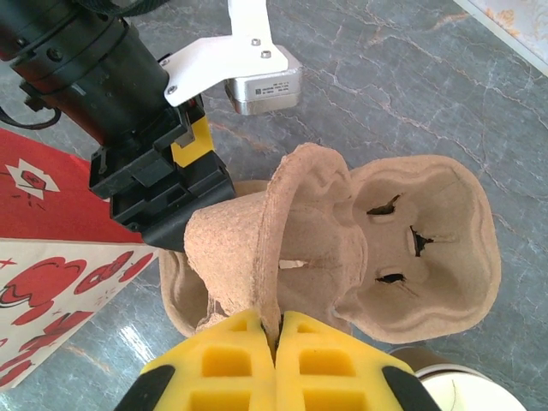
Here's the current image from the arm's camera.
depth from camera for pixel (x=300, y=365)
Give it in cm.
6.5 centimetres.
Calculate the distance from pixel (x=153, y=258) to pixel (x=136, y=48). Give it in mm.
218 millimetres.
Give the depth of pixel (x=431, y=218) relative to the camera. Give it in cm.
23.3 centimetres.
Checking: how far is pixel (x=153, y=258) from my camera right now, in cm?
32.9 centimetres.
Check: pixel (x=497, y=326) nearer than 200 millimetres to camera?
No.
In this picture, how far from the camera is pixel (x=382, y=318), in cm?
20.4 centimetres.
